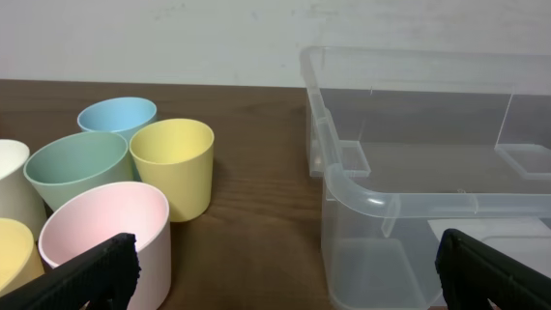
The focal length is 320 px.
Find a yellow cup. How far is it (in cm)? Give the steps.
Position in the image: (170, 146)
Edges: (172, 119), (172, 220)
Size in the image = 220 − 119 = 101 px
Actual size ≈ 10.2 cm
Distance from the camera = focal length × actual size / size in the image = 320 × 10.2 / 101 = 32.3 cm
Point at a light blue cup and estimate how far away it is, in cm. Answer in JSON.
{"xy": [121, 115], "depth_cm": 35.9}
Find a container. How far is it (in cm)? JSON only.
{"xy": [448, 139], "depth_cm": 45.2}
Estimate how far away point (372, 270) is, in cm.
20.6
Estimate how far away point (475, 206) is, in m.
0.17
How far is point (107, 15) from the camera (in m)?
0.54
